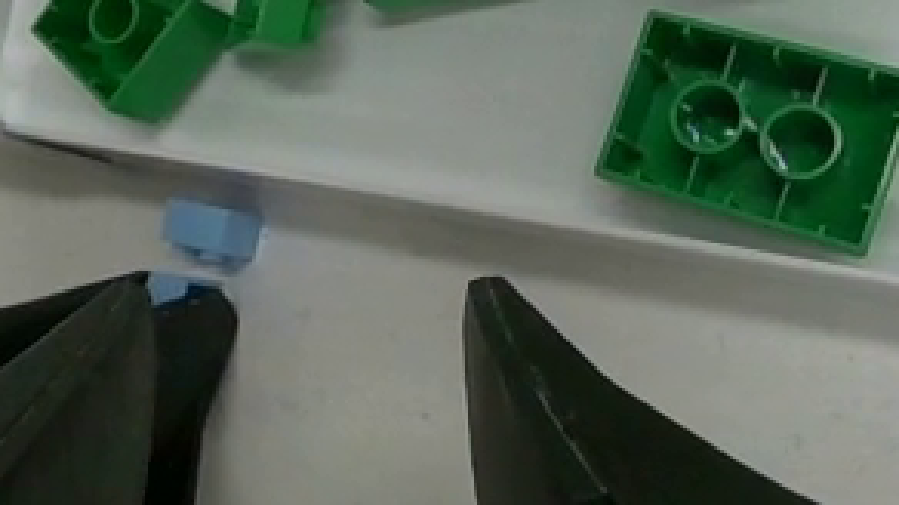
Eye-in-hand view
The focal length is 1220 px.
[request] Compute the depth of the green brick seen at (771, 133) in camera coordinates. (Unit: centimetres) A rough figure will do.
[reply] 21
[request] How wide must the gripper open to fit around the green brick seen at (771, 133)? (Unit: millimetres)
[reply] 31
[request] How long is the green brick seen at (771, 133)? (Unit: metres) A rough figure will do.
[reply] 0.05
